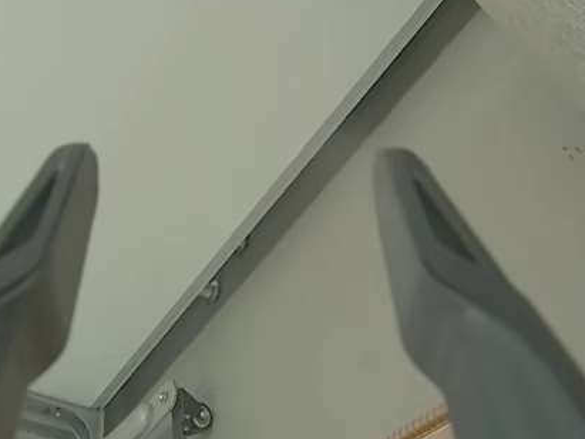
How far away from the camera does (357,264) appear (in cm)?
87.7

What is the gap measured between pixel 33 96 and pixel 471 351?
79.3cm

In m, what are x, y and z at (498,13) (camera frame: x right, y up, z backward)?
(0.115, 0.115, -0.395)

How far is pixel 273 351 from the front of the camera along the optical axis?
3.133 ft

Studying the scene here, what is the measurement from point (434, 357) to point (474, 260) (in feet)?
0.043

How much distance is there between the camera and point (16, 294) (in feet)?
0.267

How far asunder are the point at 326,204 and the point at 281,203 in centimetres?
11.4

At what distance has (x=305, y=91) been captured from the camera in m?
0.861

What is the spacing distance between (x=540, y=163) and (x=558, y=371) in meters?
0.667

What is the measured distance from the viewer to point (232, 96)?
0.845 m

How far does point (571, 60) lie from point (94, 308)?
0.841 metres

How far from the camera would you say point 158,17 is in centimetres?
75.9

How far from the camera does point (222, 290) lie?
1.114 m

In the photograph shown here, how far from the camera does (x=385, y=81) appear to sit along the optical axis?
0.953 metres

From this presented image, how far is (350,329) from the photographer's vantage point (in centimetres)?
84.7

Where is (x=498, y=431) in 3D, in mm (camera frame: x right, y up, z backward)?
(20, -20, -76)

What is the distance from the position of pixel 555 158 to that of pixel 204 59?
15.31 inches

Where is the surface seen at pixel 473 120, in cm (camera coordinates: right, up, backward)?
(19.9, 11.1, -79.8)
